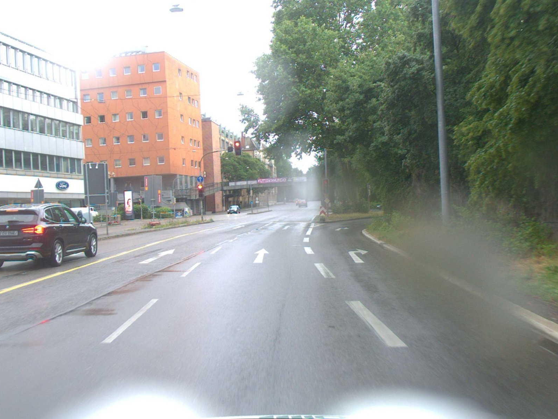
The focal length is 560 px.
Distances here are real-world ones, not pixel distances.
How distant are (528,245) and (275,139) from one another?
4713cm

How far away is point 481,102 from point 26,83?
53.2m

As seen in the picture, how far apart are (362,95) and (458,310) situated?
74.5 feet

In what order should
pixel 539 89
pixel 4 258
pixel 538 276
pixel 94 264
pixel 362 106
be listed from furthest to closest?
1. pixel 362 106
2. pixel 94 264
3. pixel 4 258
4. pixel 539 89
5. pixel 538 276

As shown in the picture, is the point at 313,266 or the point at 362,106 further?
the point at 362,106

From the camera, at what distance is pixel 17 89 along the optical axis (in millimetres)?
57294

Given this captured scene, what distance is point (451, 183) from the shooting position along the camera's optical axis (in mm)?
26569

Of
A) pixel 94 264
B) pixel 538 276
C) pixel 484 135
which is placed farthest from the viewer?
pixel 484 135

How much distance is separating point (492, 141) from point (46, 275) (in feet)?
39.4

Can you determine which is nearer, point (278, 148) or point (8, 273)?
point (8, 273)

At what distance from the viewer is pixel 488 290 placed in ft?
35.8

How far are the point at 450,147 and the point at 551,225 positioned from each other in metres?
6.59

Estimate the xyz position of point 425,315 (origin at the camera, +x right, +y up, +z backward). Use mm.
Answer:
(2084, -1432, -8018)

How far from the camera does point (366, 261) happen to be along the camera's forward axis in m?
15.5

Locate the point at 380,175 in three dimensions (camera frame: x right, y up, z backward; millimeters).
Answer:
(5764, 1835, -31932)

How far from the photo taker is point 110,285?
36.3ft

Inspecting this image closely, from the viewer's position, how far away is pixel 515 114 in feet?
40.4

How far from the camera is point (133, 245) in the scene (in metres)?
22.9

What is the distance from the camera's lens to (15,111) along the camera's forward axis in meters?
50.8

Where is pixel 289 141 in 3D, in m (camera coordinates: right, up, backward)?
(1.08, 6.69, -57.81)

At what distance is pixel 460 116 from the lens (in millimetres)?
21390

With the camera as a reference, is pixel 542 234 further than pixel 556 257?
Yes

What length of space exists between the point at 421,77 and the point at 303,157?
138 feet
